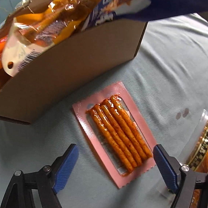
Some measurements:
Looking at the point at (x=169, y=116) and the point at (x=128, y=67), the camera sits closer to the point at (x=169, y=116).
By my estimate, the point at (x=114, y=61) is 12.8 centimeters from the camera.
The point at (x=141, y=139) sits 11.2 centimeters from the camera.
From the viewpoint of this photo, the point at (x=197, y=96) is 12.4 centimeters away.
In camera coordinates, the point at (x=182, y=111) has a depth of 11.9 centimeters.
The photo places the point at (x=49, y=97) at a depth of 11.1 centimeters.
